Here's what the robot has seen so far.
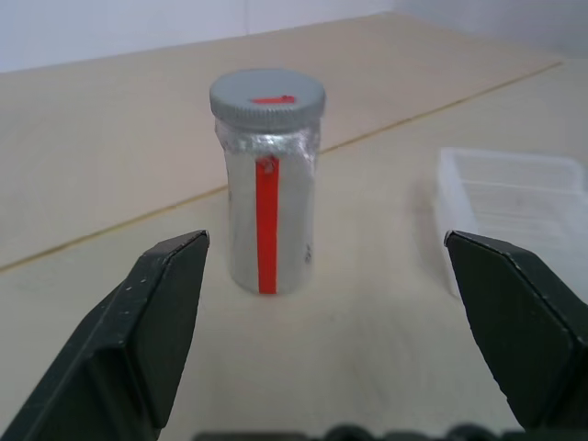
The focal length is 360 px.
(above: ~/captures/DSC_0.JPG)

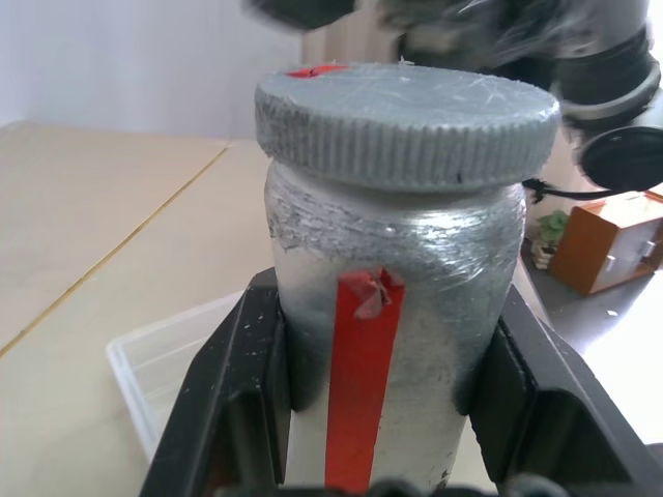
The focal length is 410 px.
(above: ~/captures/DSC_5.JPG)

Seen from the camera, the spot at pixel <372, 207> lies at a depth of 5.6 centimetres.
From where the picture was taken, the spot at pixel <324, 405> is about 7.4 centimetres away.
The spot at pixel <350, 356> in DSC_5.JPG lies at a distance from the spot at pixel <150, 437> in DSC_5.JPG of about 17.9 centimetres.
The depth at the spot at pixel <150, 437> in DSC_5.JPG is 19.7 centimetres.
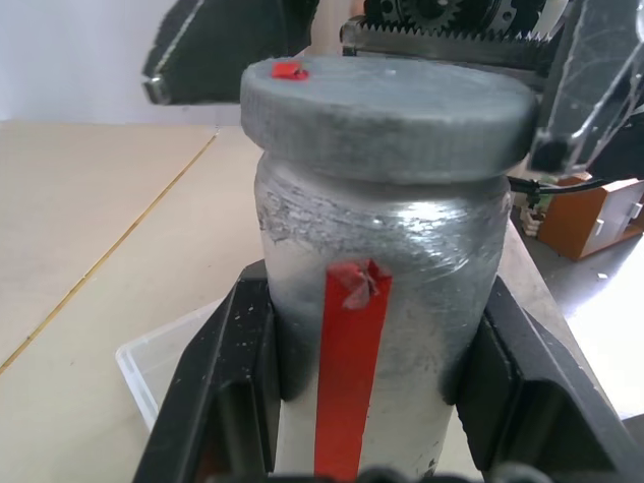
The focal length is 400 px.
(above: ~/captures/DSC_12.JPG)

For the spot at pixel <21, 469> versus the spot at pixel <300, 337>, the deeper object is the spot at pixel <21, 469>.
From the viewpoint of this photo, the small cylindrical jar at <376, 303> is 5.9 centimetres away.
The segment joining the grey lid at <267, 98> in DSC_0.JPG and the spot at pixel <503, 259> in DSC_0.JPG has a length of 10.8 centimetres.
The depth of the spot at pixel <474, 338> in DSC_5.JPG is 6.6 centimetres.
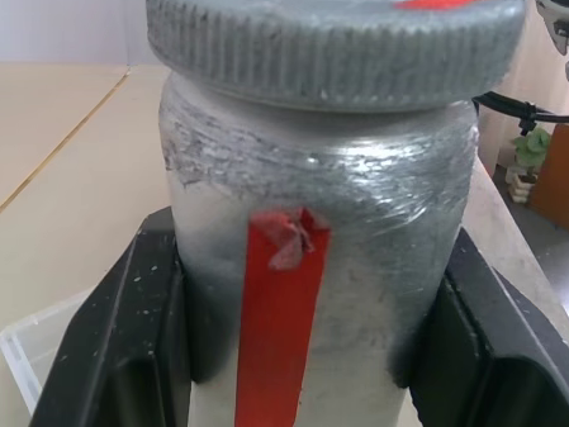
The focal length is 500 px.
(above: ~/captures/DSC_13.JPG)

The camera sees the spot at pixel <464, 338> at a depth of 6.7 centimetres.
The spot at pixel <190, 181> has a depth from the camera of 6.2 centimetres.
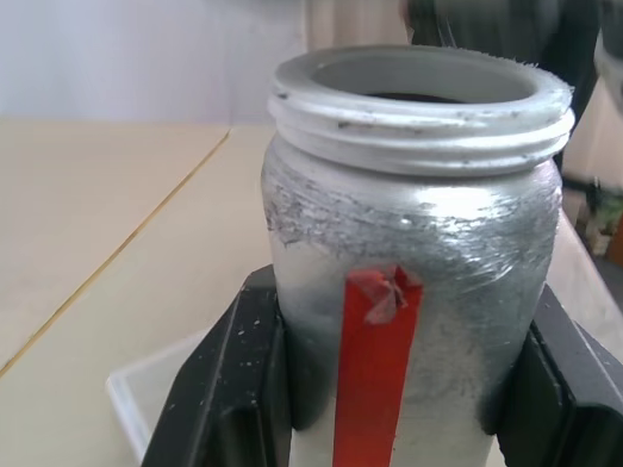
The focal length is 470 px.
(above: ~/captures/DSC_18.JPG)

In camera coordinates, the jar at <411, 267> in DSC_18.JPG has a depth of 5.6 centimetres.
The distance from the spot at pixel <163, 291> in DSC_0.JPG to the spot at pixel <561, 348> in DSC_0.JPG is 7.2 centimetres.
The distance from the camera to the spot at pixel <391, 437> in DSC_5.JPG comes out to 7.4 centimetres.
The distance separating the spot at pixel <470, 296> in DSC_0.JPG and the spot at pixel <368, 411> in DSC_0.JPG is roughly 8.2 centimetres.
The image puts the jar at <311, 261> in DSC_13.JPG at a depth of 5.9 centimetres.
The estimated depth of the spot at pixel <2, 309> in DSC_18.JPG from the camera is 33.7 centimetres.
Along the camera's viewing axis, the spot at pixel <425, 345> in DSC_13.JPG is 7.8 centimetres out.
